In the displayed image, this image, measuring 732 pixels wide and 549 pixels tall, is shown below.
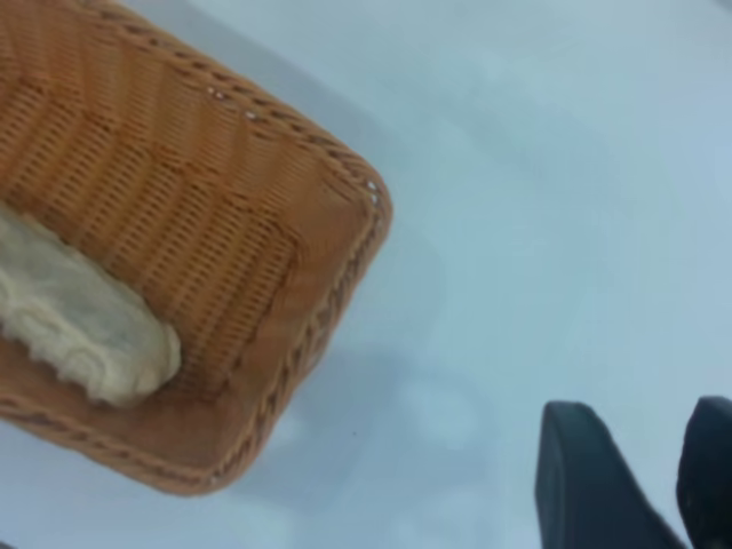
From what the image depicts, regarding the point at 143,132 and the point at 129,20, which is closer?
the point at 129,20

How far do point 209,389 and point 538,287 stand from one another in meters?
0.23

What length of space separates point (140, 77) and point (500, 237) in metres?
0.25

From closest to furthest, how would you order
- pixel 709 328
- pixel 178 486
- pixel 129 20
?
1. pixel 178 486
2. pixel 129 20
3. pixel 709 328

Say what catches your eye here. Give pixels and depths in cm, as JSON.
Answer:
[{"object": "bread", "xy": [81, 320], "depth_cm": 36.4}]

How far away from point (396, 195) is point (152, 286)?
0.17m

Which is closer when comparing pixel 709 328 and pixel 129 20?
pixel 129 20

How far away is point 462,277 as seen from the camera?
47.2 centimetres

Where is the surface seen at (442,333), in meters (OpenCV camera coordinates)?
(0.055, 0.036, 0.465)

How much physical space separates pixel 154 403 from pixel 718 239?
40.7 centimetres

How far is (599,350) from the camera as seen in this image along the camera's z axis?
48.4 cm

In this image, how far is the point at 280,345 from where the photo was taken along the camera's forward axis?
1.269 feet

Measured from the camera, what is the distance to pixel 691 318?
0.50m

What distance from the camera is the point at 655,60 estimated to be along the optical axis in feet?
1.70

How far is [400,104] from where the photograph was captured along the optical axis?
1.569ft

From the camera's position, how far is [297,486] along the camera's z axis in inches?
17.17

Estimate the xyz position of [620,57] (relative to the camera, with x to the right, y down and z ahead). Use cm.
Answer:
(19.0, -16.3, 51.4)

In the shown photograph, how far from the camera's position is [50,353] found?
0.36 meters
